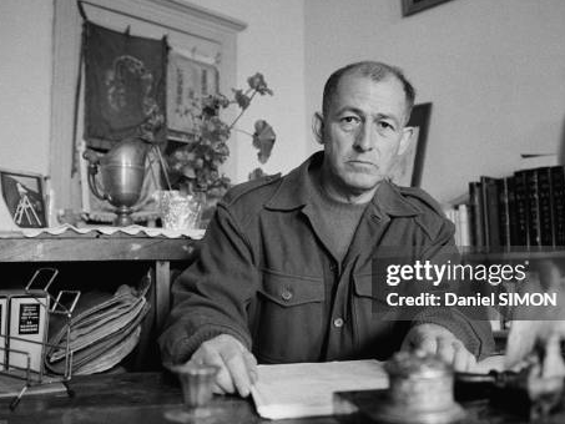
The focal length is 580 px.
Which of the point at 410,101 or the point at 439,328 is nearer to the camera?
the point at 439,328

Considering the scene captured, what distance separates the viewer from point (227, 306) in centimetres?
135

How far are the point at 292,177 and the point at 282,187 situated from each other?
0.17ft

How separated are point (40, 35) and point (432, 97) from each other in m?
1.86

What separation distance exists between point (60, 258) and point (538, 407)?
129cm

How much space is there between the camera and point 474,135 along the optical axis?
2707 mm

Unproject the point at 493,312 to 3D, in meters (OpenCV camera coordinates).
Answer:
(0.78, 0.37, 2.12)

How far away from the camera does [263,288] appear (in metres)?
1.55

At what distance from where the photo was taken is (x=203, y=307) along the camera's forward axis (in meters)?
1.29

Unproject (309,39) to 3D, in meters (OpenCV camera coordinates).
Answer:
(0.17, -1.09, 3.61)

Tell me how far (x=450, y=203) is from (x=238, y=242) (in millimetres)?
1553

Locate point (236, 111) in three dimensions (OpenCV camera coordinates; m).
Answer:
(-0.26, -0.57, 3.29)

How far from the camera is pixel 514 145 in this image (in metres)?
2.55

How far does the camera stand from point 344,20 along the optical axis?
3405 millimetres

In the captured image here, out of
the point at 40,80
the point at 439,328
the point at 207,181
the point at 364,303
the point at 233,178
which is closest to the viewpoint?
the point at 439,328

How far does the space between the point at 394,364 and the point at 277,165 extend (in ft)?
9.63

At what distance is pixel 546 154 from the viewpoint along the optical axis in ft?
7.90

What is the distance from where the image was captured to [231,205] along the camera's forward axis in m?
1.57

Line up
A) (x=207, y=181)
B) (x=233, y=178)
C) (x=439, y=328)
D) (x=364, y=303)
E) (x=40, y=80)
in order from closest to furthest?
(x=439, y=328) → (x=364, y=303) → (x=207, y=181) → (x=40, y=80) → (x=233, y=178)

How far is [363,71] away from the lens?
1.55 metres

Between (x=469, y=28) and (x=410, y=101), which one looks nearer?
(x=410, y=101)

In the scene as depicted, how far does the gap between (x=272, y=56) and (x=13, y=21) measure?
150cm
